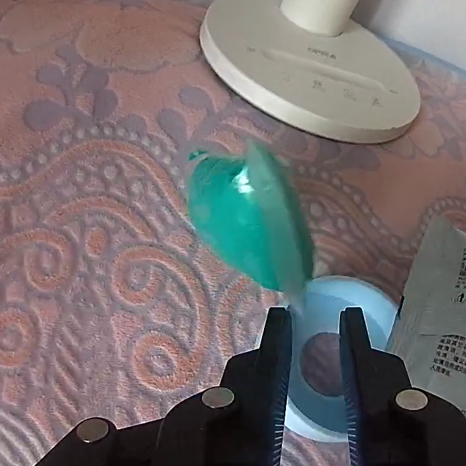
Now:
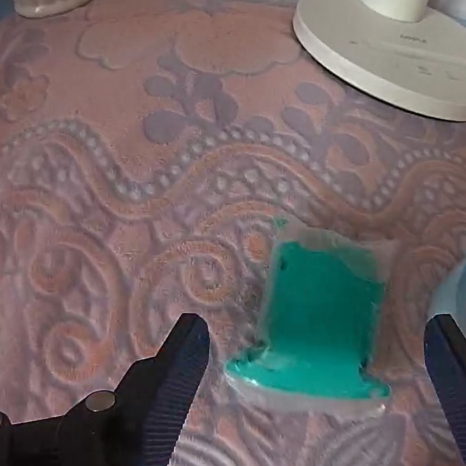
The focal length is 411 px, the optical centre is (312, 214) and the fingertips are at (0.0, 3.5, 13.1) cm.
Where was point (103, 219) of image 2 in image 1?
out of view
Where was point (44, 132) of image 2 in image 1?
out of view
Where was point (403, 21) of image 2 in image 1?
[318, 34]
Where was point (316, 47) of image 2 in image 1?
[211, 50]
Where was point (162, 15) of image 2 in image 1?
[78, 4]
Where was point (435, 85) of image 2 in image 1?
[327, 102]
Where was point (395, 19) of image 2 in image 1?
[310, 31]
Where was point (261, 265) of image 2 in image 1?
[96, 261]
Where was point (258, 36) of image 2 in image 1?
[159, 34]
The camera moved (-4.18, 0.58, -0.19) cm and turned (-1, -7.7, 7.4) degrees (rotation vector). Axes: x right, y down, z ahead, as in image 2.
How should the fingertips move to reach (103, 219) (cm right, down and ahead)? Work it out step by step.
Same point in image 1: out of view, so can't triangulate
Estimated depth: about 14.7 cm
Right of the camera: about -8.2 cm
Down from the camera: about 0.2 cm
From the fingertips = (right, down, depth) - fingertips = (-8.2, 0.2, 14.7) - (0.0, 3.5, 13.1) = (-8.2, -3.3, 1.6) cm
Between the fingers? no
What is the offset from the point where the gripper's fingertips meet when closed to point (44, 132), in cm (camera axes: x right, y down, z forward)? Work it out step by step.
Same point in image 1: out of view, so can't triangulate
Estimated depth: about 16.0 cm
Right of the camera: about -12.6 cm
Down from the camera: about -3.8 cm
From the fingertips = (right, down, depth) - fingertips = (-12.6, -3.8, 16.0) - (0.0, 3.5, 13.1) = (-12.6, -7.3, 2.9) cm
Between the fingers? no
